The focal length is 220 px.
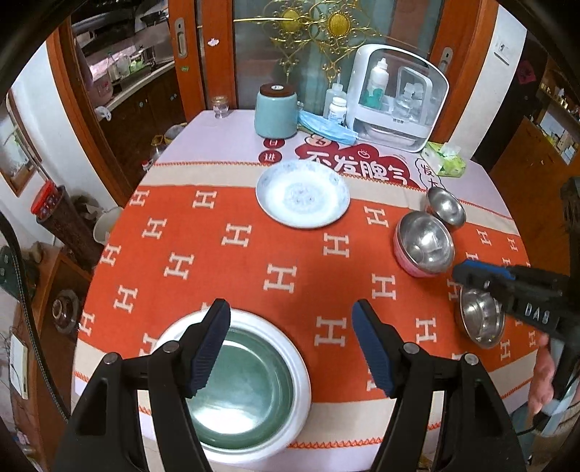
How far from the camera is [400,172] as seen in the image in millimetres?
514

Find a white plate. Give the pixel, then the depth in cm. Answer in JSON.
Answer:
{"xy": [303, 194], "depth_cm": 43.1}

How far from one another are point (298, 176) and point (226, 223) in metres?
0.181

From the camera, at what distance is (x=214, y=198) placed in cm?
42.3

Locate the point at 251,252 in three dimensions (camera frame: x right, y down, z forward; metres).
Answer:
(-0.061, 0.010, 0.366)

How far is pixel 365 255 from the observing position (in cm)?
37.6

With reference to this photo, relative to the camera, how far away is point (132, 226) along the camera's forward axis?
14.87 inches

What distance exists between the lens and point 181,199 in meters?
0.418

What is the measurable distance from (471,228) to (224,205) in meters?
0.600

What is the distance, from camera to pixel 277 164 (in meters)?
0.439

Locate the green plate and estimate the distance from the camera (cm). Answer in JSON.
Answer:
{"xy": [250, 392], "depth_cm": 25.0}

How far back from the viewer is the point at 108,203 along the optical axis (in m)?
1.059

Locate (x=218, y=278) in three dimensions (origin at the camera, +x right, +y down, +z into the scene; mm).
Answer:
(-110, 51, 338)

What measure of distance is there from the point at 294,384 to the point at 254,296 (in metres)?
0.144

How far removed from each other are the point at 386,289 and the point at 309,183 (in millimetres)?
257

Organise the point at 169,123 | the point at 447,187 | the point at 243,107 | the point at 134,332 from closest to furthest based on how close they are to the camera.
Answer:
the point at 134,332 → the point at 447,187 → the point at 243,107 → the point at 169,123

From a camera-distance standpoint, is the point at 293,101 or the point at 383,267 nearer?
the point at 383,267

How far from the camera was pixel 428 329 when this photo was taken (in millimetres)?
308

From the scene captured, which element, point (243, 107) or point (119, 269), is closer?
point (119, 269)
